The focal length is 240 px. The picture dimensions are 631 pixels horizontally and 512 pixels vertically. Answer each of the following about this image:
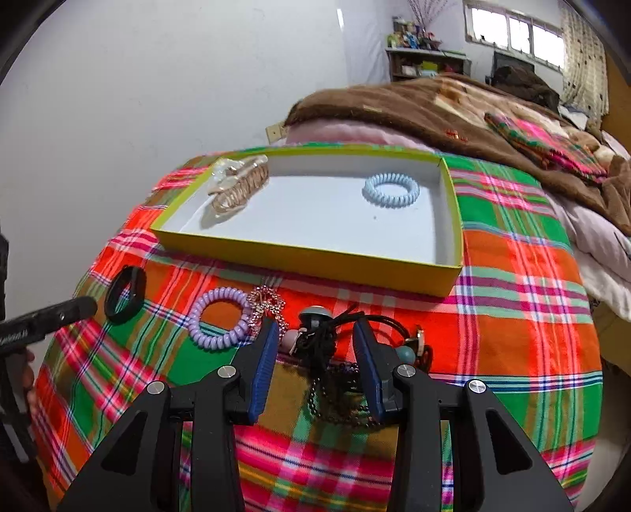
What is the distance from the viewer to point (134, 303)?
7.08 inches

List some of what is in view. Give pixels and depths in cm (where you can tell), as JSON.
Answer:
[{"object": "purple coil tie", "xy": [221, 317]}, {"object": "yellow-rimmed box", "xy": [308, 254], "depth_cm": 15.6}, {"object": "black wristband", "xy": [124, 293], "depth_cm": 20.2}, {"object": "brown blanket", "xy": [434, 106], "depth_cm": 45.3}, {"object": "light blue coil tie", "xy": [391, 189]}, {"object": "plaid cloth", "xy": [525, 299]}]

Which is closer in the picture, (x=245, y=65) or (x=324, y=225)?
(x=324, y=225)

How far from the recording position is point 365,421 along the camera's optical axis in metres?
0.109

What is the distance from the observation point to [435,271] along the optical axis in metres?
0.130

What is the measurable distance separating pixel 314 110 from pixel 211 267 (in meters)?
0.425

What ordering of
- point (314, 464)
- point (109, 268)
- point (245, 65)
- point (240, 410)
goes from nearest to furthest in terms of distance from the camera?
point (240, 410) < point (314, 464) < point (109, 268) < point (245, 65)

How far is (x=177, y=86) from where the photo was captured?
635mm

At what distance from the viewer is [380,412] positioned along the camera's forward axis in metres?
0.065

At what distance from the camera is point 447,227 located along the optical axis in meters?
0.173

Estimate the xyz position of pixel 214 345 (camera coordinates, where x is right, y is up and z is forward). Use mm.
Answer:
(-66, -54, 147)

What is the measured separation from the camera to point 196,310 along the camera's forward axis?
0.546 ft

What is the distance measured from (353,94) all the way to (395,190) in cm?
37.8

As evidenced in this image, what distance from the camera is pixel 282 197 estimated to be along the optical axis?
9.85 inches

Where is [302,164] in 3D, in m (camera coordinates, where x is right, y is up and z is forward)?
(-0.013, 0.118, 0.270)

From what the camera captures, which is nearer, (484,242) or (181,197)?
(484,242)

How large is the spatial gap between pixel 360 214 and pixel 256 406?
18.0 centimetres

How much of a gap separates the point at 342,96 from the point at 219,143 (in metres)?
0.699
